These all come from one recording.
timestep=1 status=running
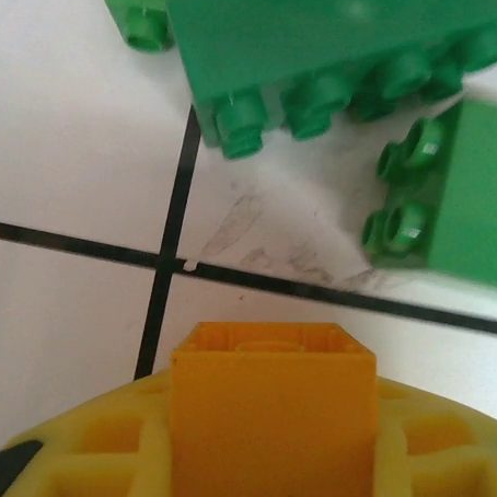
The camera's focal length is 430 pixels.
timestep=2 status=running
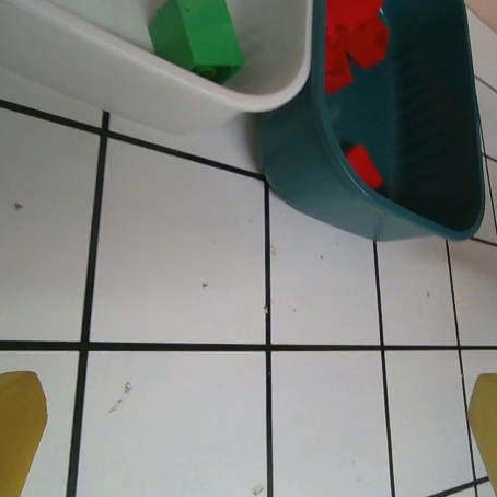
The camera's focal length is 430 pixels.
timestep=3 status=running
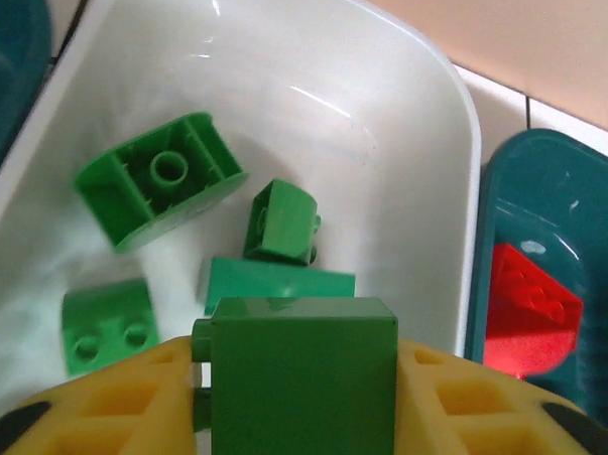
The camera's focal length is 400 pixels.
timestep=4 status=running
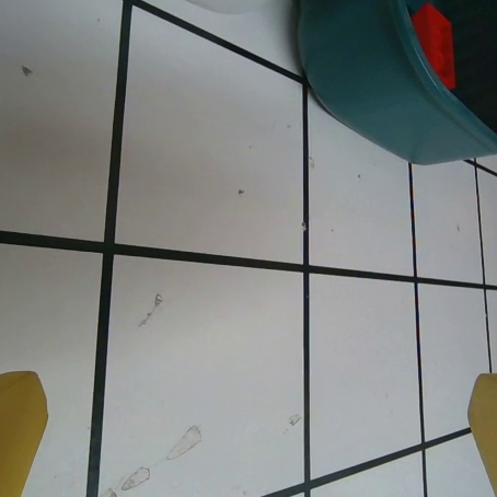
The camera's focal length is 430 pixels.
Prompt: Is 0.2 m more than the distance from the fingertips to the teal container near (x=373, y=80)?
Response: Yes.

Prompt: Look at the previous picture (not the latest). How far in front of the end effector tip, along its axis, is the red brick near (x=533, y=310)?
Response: 0.096 m.

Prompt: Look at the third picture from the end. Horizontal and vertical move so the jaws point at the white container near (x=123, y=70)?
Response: 0.051 m left / 0.056 m up.

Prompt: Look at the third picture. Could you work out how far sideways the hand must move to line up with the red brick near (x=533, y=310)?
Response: 0.129 m right.

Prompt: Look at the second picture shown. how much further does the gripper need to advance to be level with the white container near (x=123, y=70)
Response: 0.107 m.

